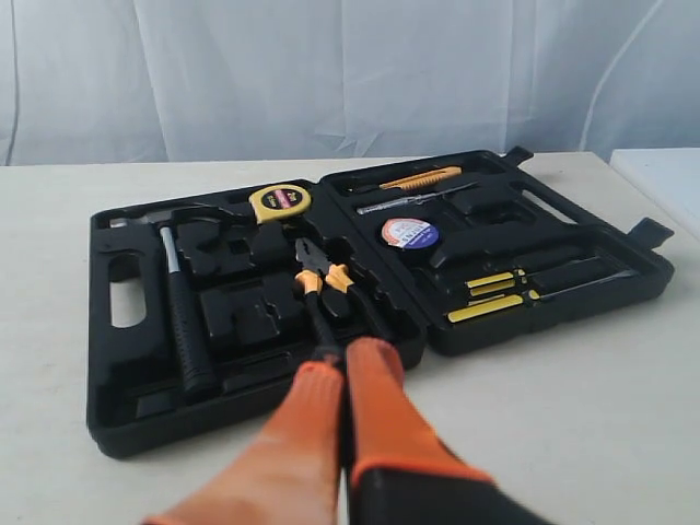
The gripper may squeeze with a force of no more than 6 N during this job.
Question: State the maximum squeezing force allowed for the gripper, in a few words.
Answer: 6 N

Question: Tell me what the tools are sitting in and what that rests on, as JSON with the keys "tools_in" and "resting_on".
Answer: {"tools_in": "open black case", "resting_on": "pale tabletop"}

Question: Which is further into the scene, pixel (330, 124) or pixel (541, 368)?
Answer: Pixel (330, 124)

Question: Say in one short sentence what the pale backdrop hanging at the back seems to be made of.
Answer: It seems to be made of thin fabric or plastic sheeting.

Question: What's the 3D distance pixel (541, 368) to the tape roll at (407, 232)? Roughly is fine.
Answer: Around 160 mm

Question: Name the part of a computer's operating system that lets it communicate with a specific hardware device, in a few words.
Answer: A device driver

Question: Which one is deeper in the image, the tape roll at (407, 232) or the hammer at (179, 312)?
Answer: The tape roll

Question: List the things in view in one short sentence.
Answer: There is an open black case holding a hammer, a yellow tape measure, pliers, screwdrivers, an orange utility knife and a round item with a colourful label, with an orange and black gripper in front.

